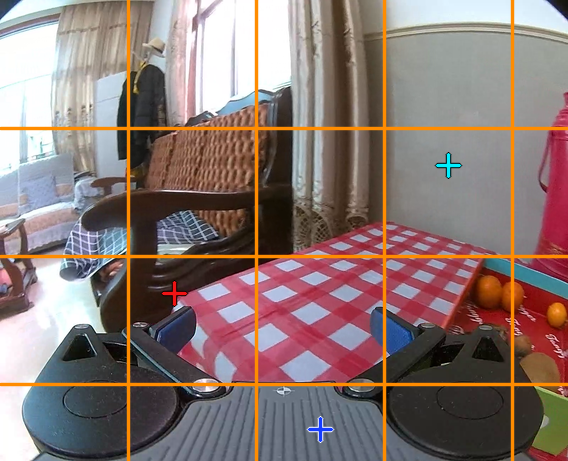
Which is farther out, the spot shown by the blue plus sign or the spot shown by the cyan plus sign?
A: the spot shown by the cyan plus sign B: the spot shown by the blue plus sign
A
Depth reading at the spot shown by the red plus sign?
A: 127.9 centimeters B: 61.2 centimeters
B
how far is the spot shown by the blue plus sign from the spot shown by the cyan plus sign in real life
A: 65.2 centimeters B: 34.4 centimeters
A
